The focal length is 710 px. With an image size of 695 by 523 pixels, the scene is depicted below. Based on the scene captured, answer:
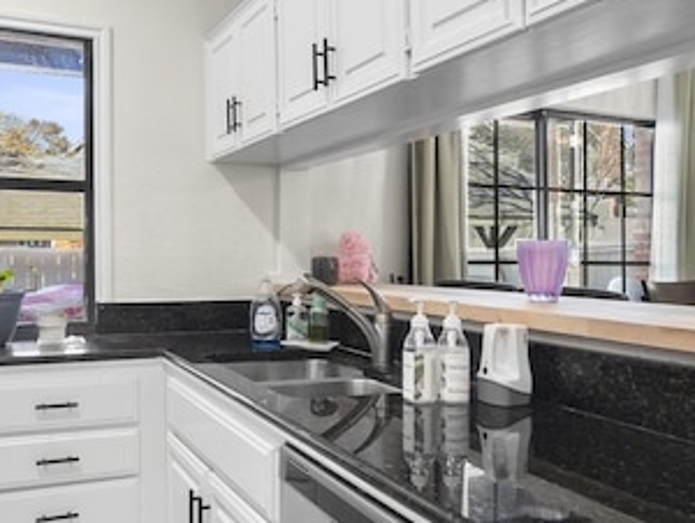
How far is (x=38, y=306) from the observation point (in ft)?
9.06

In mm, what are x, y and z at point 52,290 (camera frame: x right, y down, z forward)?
(-1227, 119, 2801)

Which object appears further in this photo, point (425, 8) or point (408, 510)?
point (425, 8)

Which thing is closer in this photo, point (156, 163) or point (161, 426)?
point (161, 426)

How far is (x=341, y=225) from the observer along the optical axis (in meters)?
3.11

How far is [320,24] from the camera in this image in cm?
205

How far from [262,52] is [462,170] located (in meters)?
1.11

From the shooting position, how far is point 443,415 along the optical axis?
4.90ft

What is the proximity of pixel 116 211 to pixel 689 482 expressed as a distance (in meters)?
2.32

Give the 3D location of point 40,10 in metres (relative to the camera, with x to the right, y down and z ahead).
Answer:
(-1.22, -1.00, 2.69)

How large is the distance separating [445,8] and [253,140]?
1.12 meters

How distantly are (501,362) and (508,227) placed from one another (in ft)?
6.33

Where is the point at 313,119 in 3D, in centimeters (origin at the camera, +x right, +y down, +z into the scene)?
(-11, -43, 213)

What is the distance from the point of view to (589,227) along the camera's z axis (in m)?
4.01

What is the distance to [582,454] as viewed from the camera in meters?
1.23

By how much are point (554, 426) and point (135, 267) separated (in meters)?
1.95

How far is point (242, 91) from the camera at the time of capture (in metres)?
2.61

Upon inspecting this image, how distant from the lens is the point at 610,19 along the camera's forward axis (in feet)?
4.41

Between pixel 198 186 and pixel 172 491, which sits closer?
pixel 172 491

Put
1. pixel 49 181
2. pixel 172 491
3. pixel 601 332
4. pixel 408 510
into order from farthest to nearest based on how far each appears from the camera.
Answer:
pixel 49 181
pixel 172 491
pixel 601 332
pixel 408 510

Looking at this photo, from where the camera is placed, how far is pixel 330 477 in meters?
1.22

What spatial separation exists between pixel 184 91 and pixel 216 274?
0.80 metres

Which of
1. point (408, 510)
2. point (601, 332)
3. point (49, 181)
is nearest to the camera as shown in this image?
point (408, 510)
